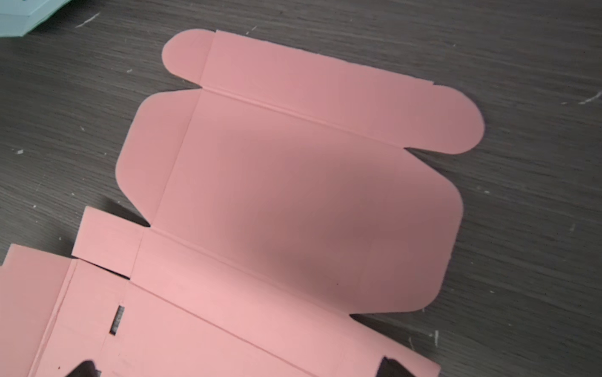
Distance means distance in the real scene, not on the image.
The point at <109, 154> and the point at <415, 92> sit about 22 centimeters from each other.
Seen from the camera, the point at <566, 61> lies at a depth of 20 centimeters.
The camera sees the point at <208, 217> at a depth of 19 centimeters.
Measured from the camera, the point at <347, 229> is 19 centimeters away.
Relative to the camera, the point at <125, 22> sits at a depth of 22 centimeters.
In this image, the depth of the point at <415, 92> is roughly 20 centimeters.
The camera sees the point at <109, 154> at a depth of 20 centimeters.
